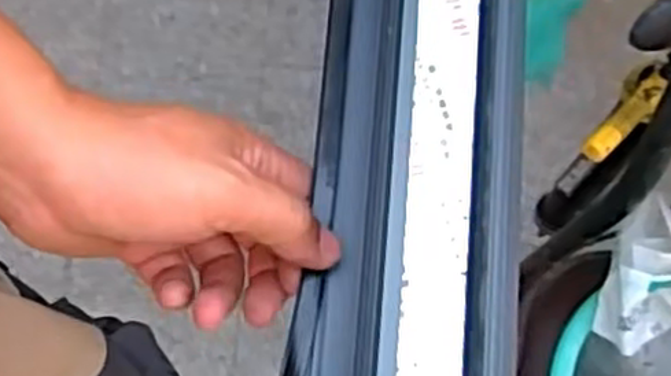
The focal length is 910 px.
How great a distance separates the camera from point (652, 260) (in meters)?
0.92

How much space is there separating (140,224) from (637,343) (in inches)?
28.34

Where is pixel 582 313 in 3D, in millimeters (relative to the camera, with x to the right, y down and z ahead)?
(253, 133, 995)

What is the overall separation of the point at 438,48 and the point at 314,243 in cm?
9.3

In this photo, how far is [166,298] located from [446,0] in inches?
6.68

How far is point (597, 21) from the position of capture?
5.876ft

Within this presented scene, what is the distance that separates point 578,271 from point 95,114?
2.921 ft

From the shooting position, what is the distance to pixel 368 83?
16.90 inches

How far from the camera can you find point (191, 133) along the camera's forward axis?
36.4 cm

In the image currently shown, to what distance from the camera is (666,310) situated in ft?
3.21

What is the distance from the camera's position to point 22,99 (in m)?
0.34

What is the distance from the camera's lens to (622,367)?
964mm

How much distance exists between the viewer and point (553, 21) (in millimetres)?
826

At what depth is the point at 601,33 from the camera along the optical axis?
1.77 meters

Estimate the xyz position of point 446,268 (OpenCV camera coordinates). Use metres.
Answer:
(0.039, 0.029, 0.335)

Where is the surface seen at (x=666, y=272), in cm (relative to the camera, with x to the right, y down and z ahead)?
(31.0, 8.3, 92.6)

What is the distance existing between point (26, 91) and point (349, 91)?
0.16m

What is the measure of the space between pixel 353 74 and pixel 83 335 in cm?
24.2
